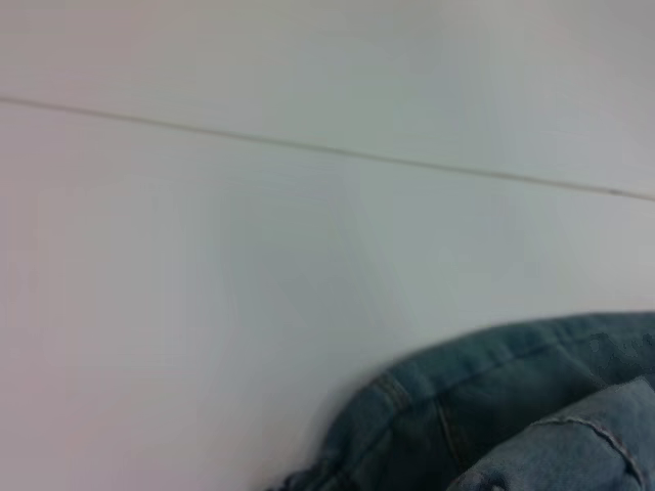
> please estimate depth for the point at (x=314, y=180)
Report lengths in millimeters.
388 millimeters
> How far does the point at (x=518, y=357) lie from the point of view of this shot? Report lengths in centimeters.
35 centimeters
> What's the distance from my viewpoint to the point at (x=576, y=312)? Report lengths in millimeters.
422 millimeters
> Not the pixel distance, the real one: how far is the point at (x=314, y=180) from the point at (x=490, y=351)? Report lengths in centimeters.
15 centimeters
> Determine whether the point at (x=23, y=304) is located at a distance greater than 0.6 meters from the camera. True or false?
false
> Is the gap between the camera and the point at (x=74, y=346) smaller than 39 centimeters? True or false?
true
